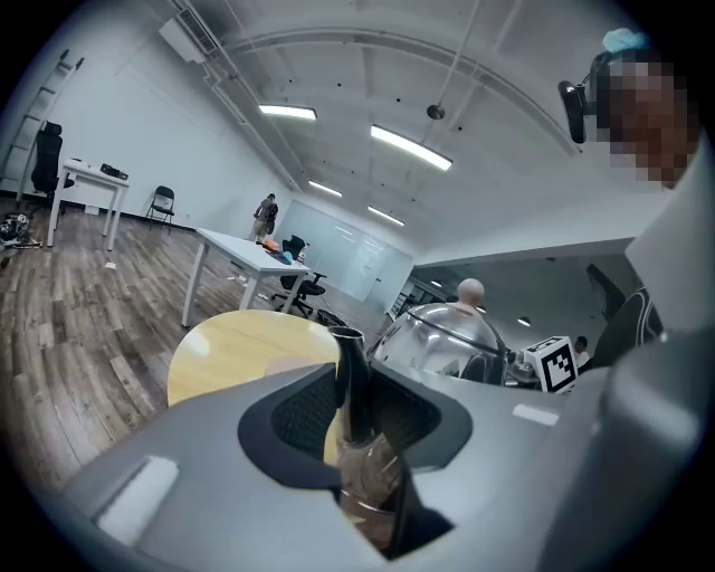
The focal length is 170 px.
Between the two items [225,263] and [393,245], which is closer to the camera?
[225,263]

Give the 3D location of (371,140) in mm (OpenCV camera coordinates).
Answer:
(350, -3208, 3064)

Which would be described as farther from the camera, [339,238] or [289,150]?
[339,238]

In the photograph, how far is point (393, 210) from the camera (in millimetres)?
5749

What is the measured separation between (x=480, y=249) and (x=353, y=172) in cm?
437.2

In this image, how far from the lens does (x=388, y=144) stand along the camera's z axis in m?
2.972

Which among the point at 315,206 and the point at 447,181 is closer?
the point at 447,181

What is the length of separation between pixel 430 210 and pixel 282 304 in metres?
4.908

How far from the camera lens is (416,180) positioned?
375.1 centimetres

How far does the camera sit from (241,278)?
8.158ft

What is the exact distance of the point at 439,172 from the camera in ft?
9.927

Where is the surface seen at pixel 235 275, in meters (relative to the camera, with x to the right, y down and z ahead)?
(-1.978, -0.151, 2.430)

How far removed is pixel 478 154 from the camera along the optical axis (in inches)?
80.00

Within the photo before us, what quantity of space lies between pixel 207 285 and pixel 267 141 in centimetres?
387.2

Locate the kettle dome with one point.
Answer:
[447, 335]

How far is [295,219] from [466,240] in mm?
5781

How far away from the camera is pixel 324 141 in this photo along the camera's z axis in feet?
12.209

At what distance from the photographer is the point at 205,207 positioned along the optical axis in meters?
2.982
